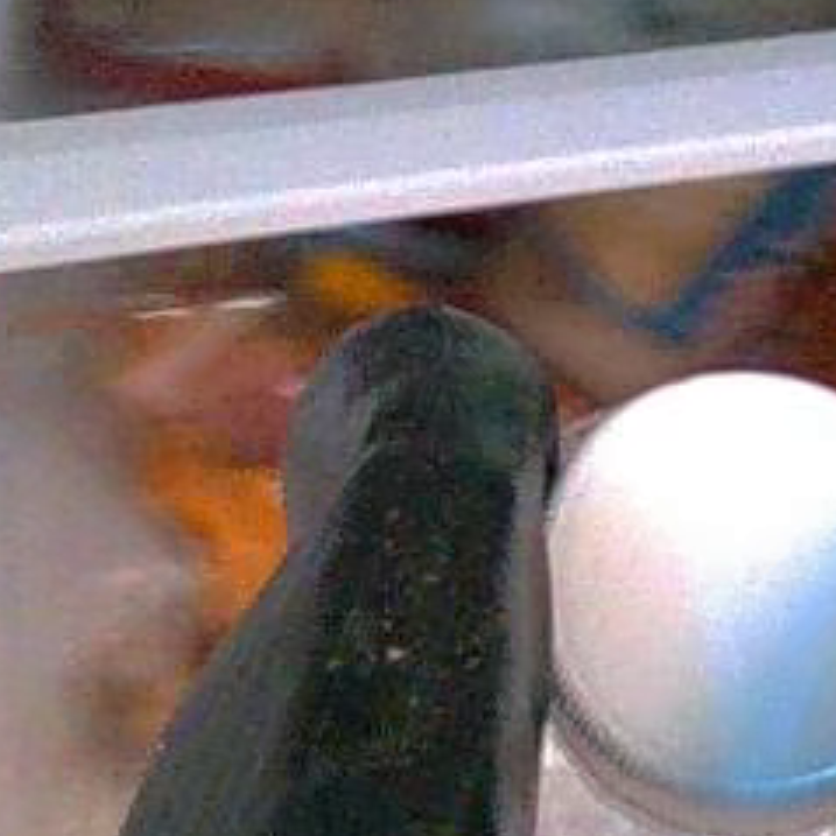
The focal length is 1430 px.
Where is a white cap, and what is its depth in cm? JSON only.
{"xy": [757, 589], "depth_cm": 8.6}
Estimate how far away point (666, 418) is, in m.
0.092
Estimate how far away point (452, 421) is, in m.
0.085
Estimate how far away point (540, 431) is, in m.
0.090
